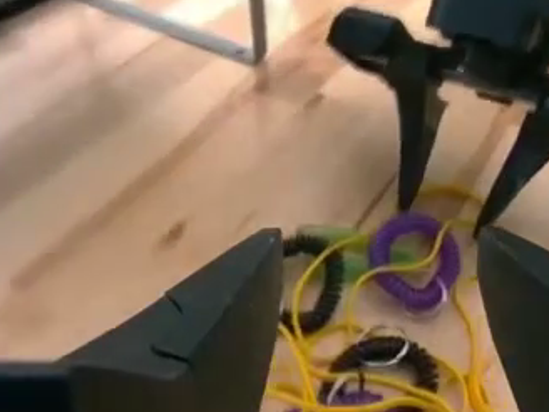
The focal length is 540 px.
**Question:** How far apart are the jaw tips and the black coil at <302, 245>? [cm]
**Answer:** roughly 16.8 centimeters

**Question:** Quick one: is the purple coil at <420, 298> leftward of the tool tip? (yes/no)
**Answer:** no

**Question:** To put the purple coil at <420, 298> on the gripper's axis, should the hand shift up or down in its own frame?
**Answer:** down

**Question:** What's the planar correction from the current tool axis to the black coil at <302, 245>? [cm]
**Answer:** left 2.7 centimeters and down 8.2 centimeters

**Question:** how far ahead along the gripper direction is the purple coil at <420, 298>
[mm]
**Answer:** roughly 123 millimeters

